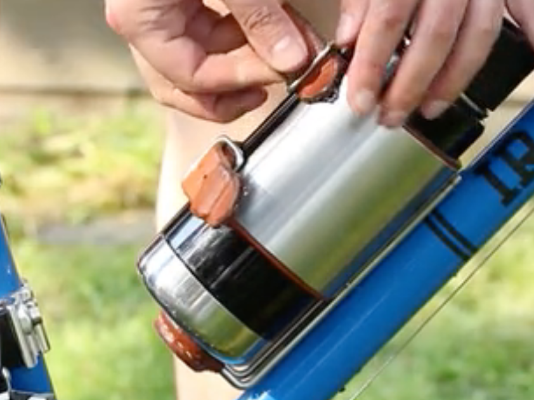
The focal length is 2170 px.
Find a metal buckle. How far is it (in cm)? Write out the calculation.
Position in the image: (310, 68)
Endpoints: (288, 93), (333, 42)
Apparent size = sqrt((333 - 288)^2 + (93 - 42)^2) = 68 px
Physical size ≈ 3.3 cm
Distance from the camera = focal length * physical size / apparent size = 2170 * 3.3 / 68 = 105.3 cm
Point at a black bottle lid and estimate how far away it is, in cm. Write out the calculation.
Position in the image: (503, 68)
Endpoints: (480, 108), (523, 33)
Apparent size = sqrt((523 - 480)^2 + (108 - 33)^2) = 86 px
Physical size ≈ 4.4 cm
Distance from the camera = focal length * physical size / apparent size = 2170 * 4.4 / 86 = 111.0 cm
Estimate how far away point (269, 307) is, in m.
1.108
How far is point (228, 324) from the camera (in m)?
1.109
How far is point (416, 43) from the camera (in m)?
1.038
